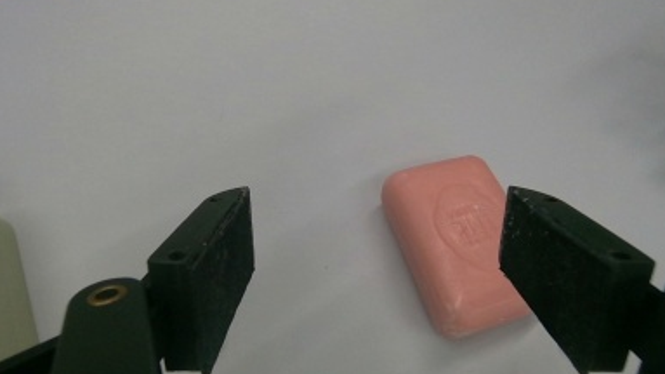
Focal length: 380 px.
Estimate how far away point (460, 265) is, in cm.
15.0
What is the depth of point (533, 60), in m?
0.270
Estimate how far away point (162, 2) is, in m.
0.288
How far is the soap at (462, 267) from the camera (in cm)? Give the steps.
True size ≈ 7.4 cm
Edge pixels: (432, 164), (482, 331)
Apparent size = √((482 − 432)² + (331 − 164)²) = 174 px
Depth = focal length × true size ÷ apparent size = 380 × 7.4 ÷ 174 = 16.2 cm
